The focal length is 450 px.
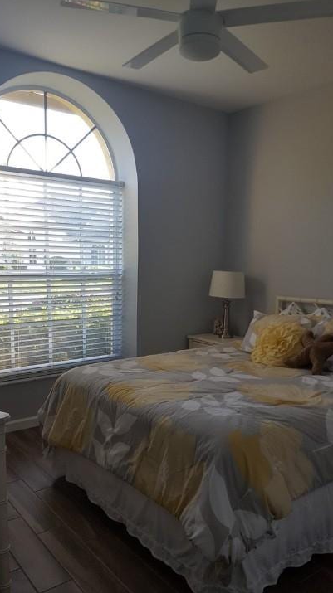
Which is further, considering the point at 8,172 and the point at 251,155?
the point at 251,155

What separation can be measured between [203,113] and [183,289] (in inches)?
67.6

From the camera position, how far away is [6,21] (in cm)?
276

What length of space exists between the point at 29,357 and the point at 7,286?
2.04 feet

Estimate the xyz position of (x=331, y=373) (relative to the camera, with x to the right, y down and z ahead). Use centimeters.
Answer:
(105, 49, 285)

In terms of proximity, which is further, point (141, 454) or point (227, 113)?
point (227, 113)

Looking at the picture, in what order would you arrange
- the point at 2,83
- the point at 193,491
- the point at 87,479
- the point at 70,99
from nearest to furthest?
the point at 193,491
the point at 87,479
the point at 2,83
the point at 70,99

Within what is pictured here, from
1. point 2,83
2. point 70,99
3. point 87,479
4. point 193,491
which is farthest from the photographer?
point 70,99

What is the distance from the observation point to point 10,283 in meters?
3.52

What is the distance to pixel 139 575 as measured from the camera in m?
1.95

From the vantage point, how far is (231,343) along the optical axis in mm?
3734

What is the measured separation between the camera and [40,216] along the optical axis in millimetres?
3635

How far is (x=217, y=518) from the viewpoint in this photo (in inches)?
65.4

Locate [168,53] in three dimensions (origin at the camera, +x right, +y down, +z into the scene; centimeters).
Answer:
(1, -168, 311)

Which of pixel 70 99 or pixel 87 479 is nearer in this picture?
pixel 87 479

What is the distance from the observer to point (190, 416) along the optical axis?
2005mm

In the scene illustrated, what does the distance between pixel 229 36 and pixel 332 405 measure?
72.5 inches

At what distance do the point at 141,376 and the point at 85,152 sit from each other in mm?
2303

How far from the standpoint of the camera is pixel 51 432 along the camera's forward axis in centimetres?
266

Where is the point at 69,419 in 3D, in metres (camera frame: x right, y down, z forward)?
(-0.57, 0.72, 2.61)

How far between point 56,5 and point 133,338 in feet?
8.42

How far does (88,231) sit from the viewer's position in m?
3.94

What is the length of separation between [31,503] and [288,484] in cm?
148
